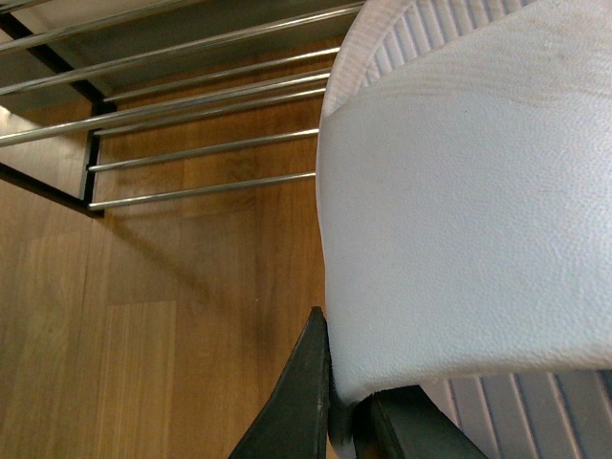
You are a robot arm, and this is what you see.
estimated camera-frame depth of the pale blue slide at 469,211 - 2.4in
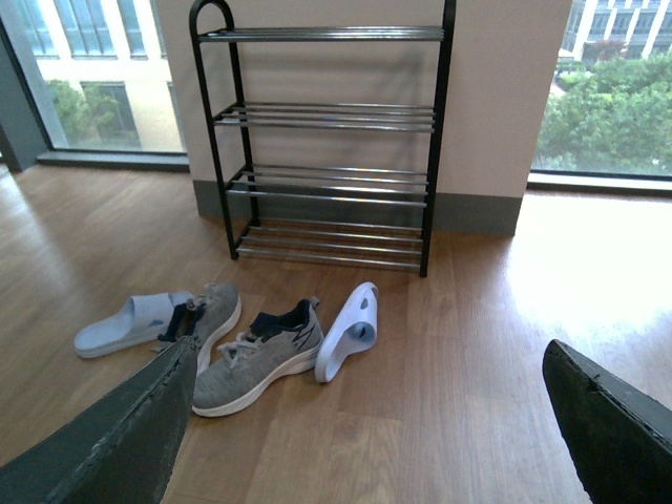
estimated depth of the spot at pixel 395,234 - 47.0in
